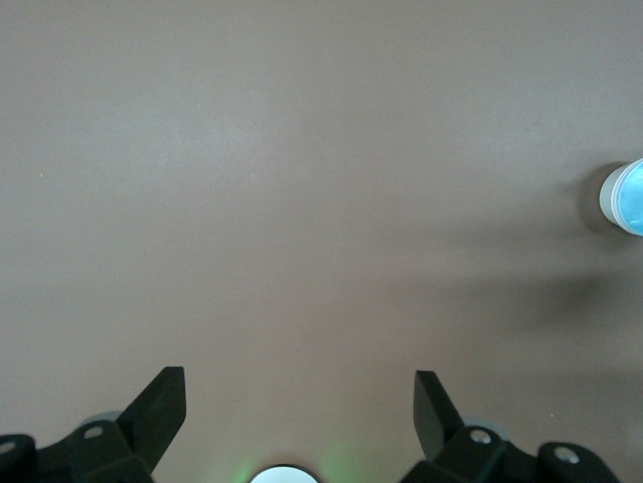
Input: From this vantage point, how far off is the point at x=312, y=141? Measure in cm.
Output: about 61.3 centimeters
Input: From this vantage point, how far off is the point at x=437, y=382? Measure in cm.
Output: about 13.8 centimeters
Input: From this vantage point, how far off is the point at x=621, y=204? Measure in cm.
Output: about 56.7 centimeters
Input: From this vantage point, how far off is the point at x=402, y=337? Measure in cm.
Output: about 66.6 centimeters
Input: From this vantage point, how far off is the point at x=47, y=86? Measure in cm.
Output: about 60.4 centimeters
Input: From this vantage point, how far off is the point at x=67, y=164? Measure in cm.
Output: about 62.5 centimeters
